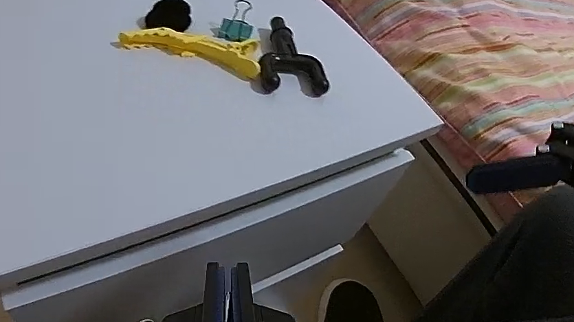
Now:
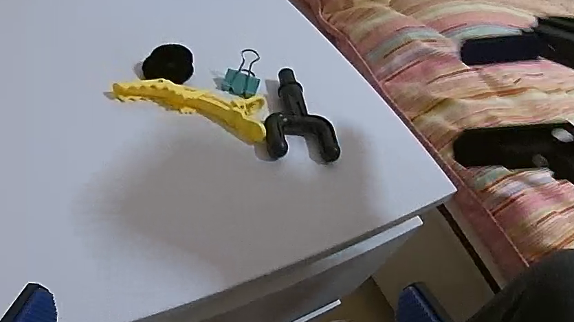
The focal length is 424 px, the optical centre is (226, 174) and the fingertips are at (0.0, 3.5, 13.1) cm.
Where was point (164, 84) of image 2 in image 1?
[165, 32]
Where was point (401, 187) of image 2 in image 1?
[388, 117]
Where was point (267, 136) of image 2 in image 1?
[261, 72]
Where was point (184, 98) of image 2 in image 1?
[184, 43]
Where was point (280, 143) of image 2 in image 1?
[273, 78]
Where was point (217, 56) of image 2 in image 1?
[213, 10]
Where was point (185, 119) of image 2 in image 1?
[186, 62]
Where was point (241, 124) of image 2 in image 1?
[237, 63]
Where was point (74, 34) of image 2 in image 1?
out of view
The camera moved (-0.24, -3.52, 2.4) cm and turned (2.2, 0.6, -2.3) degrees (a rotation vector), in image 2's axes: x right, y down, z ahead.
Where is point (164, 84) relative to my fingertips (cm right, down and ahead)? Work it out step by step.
In image 1: (165, 32)
Lens distortion: too large to triangulate
Depth ≈ 27.9 cm
Right of the camera ≈ -4.2 cm
Down from the camera ≈ -6.1 cm
Offset = (right, down, depth) - fingertips = (-4.2, -6.1, 27.9) - (0.0, 3.5, 13.1) = (-4.2, -9.6, 14.8) cm
If I closed now, would that point be between the fingertips? no
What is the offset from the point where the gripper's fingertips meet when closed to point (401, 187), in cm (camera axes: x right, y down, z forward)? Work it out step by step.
In image 1: (388, 117)
Lens distortion: too large to triangulate
Depth ≈ 28.3 cm
Right of the camera ≈ 12.4 cm
Down from the camera ≈ 0.9 cm
Offset = (right, down, depth) - fingertips = (12.4, 0.9, 28.3) - (0.0, 3.5, 13.1) = (12.4, -2.6, 15.2) cm
If I closed now, would that point be between the fingertips? no
